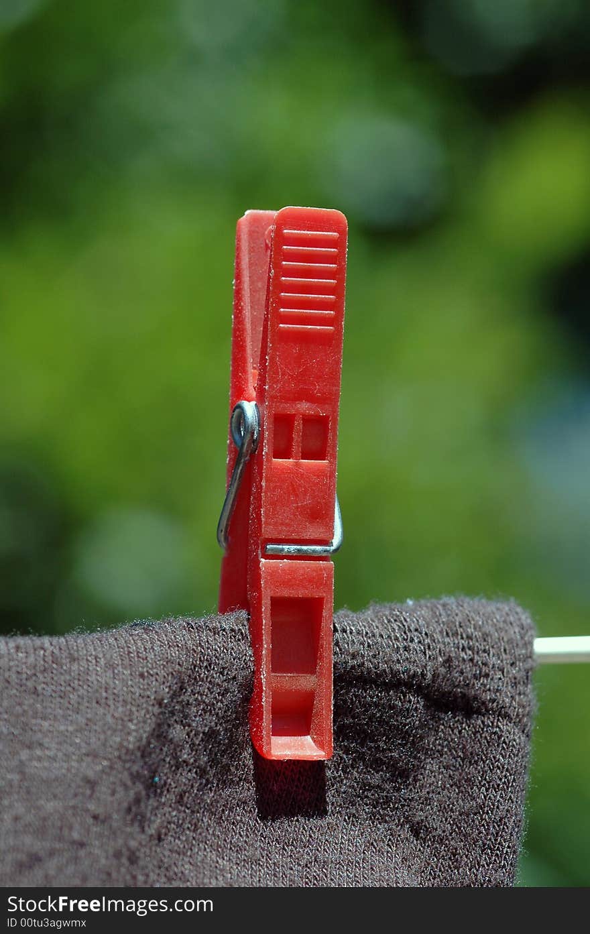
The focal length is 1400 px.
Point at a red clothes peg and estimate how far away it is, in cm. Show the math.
Pixel: (285, 469)
Opposite edges: (285, 757), (288, 207)
Size in the image = sqrt((288 - 285)**2 + (757 - 207)**2) = 550 px
True size ~ 7.4 cm
Distance = focal length * true size / size in the image = 1400 * 7.4 / 550 = 18.8 cm
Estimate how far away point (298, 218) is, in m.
0.18
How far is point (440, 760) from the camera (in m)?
0.21
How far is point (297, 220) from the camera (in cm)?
18.2
